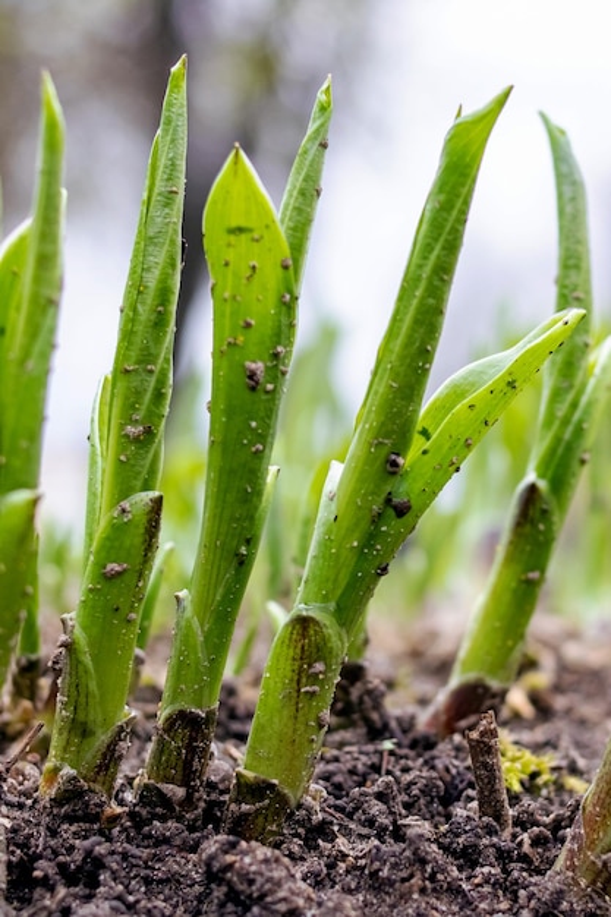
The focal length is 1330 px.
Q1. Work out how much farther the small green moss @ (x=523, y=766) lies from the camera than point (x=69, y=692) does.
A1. The small green moss @ (x=523, y=766) sits 5.7 cm further back.

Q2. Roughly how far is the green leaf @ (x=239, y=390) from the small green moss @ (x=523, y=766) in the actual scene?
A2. It comes to 11.5 cm.

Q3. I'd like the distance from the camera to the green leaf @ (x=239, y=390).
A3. Depth: 22.8 cm.

